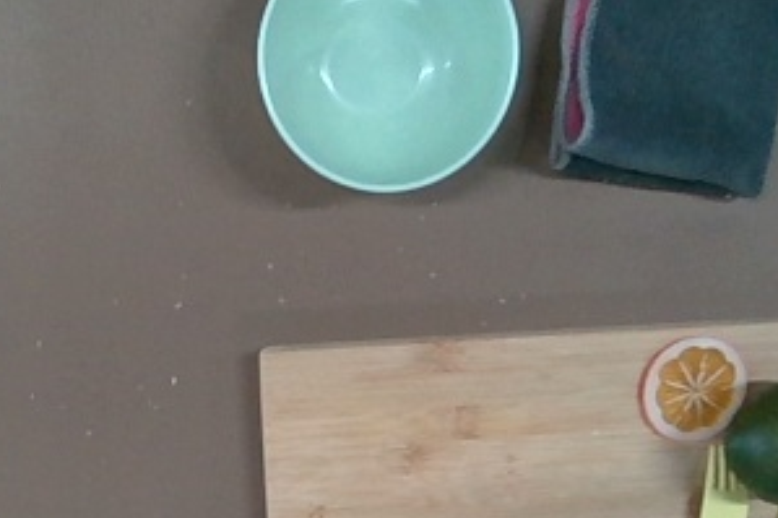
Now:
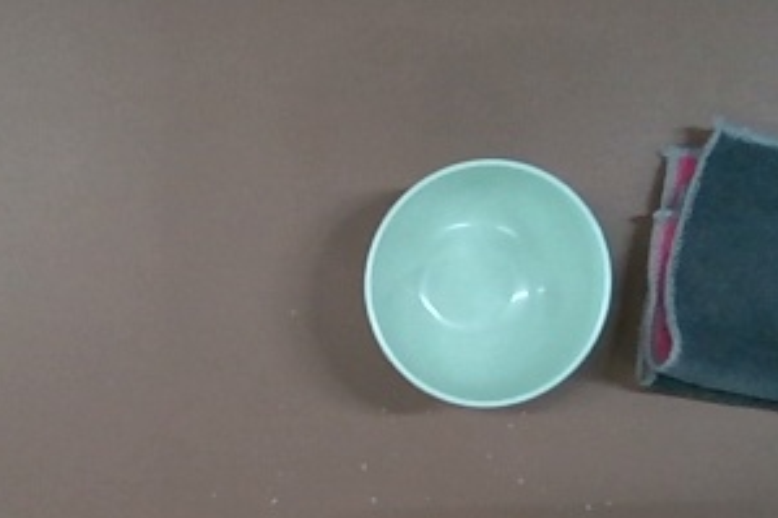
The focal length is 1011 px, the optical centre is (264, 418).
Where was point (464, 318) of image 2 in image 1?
[369, 101]
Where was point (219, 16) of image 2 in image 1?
out of view
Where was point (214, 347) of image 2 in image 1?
[106, 142]
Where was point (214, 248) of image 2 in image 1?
[99, 32]
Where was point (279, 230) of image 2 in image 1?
[169, 9]
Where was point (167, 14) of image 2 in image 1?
out of view
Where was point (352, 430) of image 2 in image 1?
[256, 227]
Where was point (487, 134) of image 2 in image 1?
out of view
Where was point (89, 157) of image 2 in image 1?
out of view
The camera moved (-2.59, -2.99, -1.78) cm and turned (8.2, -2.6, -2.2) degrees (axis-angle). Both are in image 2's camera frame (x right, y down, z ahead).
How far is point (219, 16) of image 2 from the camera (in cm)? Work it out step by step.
Match in image 1: out of view, so can't triangulate
Depth ≈ 53.1 cm
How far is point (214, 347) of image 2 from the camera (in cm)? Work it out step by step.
Match in image 1: (106, 142)
Lens distortion: small
Corrected for the turn = (106, 142) rotated by (-8.2, 2.6, 2.2) degrees = (164, 289)
Shift in y = 289 - 347 = -58 px
Pixels from centre = 289 - 418 = -129 px
Depth = (focal length × move down - pixels from centre × move ahead) / shift = (1011 × (-2.99) - (-129) × (-1.78)) / (-58) = (-3022.89 - 229.62) / (-58) = -3252.51 / (-58) = 56.1 cm
